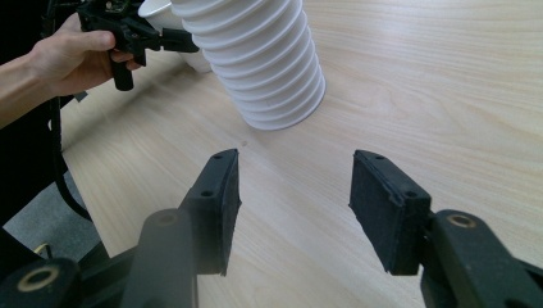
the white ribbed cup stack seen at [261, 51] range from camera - 19 cm
